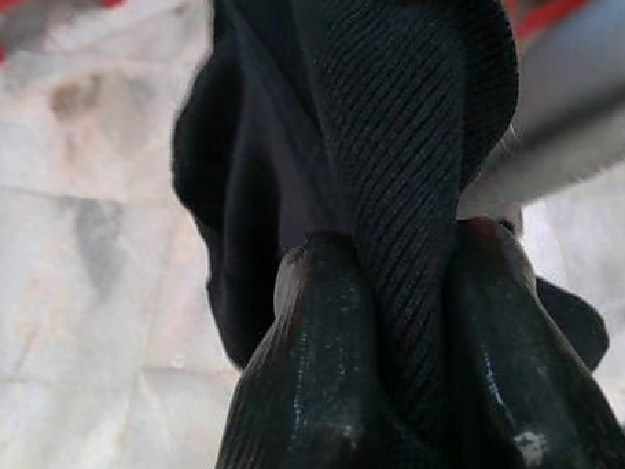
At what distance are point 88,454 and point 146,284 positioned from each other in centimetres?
26.6

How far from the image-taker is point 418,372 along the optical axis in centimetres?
6.5

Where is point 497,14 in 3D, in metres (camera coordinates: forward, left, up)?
(0.082, -0.028, 0.034)

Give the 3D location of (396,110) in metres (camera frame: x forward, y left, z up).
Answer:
(0.073, -0.011, 0.017)

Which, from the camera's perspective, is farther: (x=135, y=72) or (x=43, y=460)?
(x=135, y=72)

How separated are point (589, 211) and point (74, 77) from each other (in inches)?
40.01

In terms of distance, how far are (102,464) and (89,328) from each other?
0.210 metres

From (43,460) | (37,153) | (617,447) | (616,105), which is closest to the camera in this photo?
(617,447)

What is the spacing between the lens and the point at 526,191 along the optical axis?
37.7cm

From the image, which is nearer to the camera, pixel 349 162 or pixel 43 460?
pixel 349 162

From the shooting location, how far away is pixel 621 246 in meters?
0.918

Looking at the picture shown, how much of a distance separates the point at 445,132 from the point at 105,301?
3.096 feet

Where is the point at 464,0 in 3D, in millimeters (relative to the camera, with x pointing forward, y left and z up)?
(81, -23, 35)

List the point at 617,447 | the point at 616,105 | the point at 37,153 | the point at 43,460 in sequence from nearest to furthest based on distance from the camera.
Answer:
1. the point at 617,447
2. the point at 616,105
3. the point at 43,460
4. the point at 37,153

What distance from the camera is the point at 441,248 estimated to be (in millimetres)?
70

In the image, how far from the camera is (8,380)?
0.904 m

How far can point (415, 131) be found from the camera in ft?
0.238

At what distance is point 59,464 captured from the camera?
847mm

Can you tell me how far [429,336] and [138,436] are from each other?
87.9 centimetres

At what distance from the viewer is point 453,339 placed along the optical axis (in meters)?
0.065

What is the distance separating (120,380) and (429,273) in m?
0.901

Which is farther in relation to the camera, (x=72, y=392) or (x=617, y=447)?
(x=72, y=392)

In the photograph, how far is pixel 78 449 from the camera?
33.55 inches
